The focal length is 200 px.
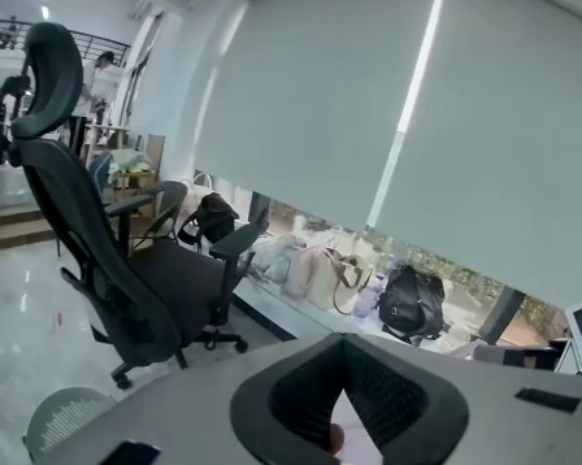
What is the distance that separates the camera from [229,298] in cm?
70.5

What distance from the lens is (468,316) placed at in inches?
32.93

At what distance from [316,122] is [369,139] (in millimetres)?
330

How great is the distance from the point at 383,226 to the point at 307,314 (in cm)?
58.5

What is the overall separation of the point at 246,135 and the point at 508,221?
5.312 ft

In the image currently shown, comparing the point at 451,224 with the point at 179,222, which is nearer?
the point at 451,224

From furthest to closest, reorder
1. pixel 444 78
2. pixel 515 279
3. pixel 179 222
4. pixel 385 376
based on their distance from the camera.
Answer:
pixel 179 222 → pixel 444 78 → pixel 515 279 → pixel 385 376

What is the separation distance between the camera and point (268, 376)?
0.221 feet

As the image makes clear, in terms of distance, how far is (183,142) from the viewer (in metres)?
1.719

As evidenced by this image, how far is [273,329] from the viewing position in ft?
3.737

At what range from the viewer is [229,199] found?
1742 millimetres

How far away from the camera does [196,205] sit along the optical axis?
1.410m

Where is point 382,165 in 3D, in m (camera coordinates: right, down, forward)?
(0.418, -0.324, 0.830)

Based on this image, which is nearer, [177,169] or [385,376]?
[385,376]

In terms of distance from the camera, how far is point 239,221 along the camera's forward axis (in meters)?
1.225

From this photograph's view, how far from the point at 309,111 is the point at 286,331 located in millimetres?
1279

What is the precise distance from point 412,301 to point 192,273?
3.259 ft

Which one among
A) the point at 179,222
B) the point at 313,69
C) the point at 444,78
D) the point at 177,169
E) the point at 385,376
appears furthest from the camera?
the point at 177,169

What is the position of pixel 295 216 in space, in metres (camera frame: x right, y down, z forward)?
(0.038, -0.144, 1.746)

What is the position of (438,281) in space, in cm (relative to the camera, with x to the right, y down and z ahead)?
(74.9, 25.5, 80.7)

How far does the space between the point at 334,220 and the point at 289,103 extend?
78.5 centimetres

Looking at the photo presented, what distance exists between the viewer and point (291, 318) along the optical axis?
1.039 metres

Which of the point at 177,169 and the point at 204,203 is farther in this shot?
the point at 177,169
